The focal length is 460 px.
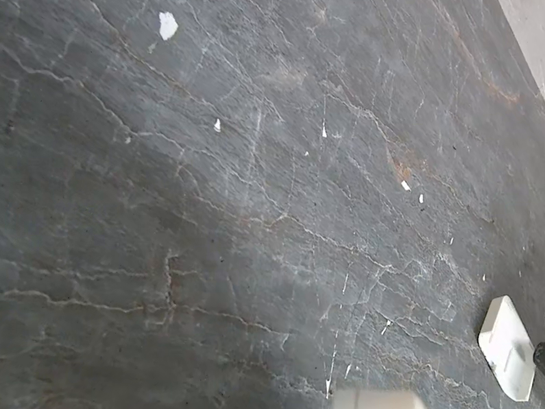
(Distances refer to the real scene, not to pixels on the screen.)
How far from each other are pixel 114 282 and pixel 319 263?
77 millimetres

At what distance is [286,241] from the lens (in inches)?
7.29

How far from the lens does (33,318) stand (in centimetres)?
13.2

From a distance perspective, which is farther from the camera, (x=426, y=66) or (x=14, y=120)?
(x=426, y=66)

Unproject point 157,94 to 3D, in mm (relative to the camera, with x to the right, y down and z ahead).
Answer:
(-34, -33, 170)

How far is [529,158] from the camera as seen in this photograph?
367 mm

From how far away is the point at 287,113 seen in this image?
204mm

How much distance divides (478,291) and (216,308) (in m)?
0.18

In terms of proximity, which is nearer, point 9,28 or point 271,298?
point 9,28

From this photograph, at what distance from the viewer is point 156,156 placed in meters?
0.16

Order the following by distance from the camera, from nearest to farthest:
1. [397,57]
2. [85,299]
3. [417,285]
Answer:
[85,299]
[417,285]
[397,57]

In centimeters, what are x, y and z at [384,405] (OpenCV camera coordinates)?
(1.7, 2.9, 6.7)

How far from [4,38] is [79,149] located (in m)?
0.03

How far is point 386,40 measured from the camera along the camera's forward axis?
0.27 m

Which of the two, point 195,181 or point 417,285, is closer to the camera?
point 195,181

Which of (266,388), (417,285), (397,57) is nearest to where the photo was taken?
(266,388)

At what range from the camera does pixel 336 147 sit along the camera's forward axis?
216 millimetres

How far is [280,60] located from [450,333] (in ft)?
0.51

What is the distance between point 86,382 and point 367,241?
124 mm

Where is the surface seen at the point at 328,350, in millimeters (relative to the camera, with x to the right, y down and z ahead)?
(23, 55, 182)

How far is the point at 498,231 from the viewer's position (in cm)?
30.0

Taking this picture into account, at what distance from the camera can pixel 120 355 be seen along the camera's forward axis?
0.14 m
